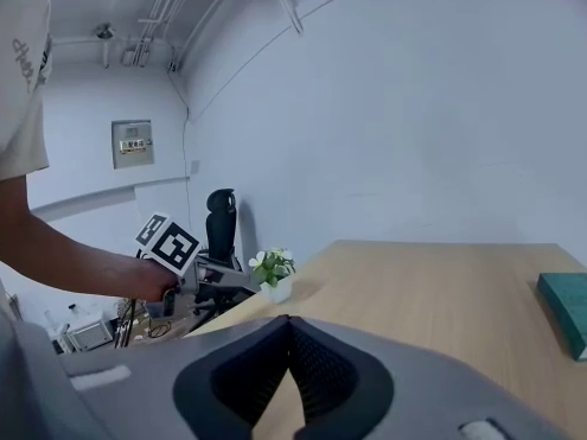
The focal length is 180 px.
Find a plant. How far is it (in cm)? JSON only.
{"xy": [272, 265], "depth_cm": 43.3}
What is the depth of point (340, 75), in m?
0.688
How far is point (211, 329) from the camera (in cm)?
37.6
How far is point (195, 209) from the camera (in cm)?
192.9
